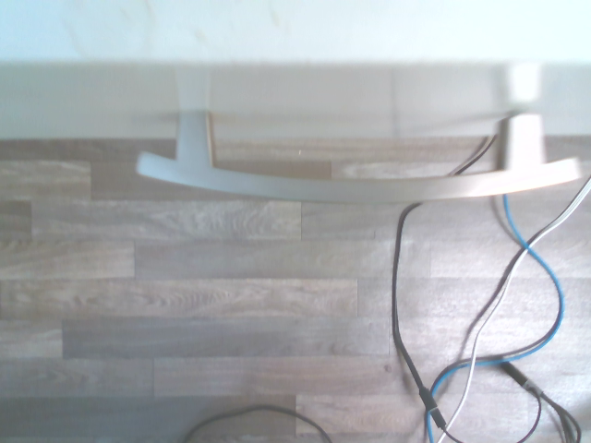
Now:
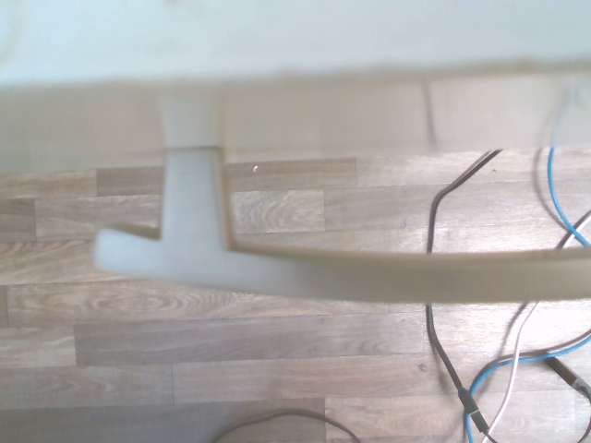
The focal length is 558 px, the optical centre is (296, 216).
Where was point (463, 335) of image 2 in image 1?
[425, 339]
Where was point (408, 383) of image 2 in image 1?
[374, 383]
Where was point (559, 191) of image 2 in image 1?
[513, 210]
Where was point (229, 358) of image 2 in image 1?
[208, 355]
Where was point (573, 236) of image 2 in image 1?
[527, 252]
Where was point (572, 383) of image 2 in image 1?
[523, 384]
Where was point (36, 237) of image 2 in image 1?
[31, 236]
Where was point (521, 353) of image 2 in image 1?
[478, 358]
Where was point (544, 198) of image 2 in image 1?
[500, 216]
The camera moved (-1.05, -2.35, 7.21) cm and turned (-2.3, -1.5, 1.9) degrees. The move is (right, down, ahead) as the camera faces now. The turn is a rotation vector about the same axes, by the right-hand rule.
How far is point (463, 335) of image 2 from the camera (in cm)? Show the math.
Same point in image 1: (425, 339)
Lens distortion: small
Without the rotation = (425, 339) rotated by (2.3, 1.5, -1.9) degrees = (443, 312)
Disparity in y = 312 - 335 = -23 px
Pixels from centre = 312 - 216 = 96 px
Depth = (focal length * move down - pixels from centre * move ahead) / disparity = (558 * (-2.35) - 96 * 7.21) / (-23) = (-1311.3 - 692.16) / (-23) = -2003.46 / (-23) = 87.1 cm
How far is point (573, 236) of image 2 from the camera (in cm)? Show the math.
Same point in image 1: (527, 252)
Lens distortion: small
Without the rotation = (527, 252) rotated by (2.3, 1.5, -1.9) degrees = (545, 222)
Disparity in x = 545 - 573 = -28 px
Pixels from centre = 545 - 296 = 249 px
Depth = (focal length * move right - pixels from centre * move ahead) / disparity = (558 * (-1.05) - 249 * 7.21) / (-28) = (-585.9 - 1795.29) / (-28) = -2381.19 / (-28) = 85.0 cm
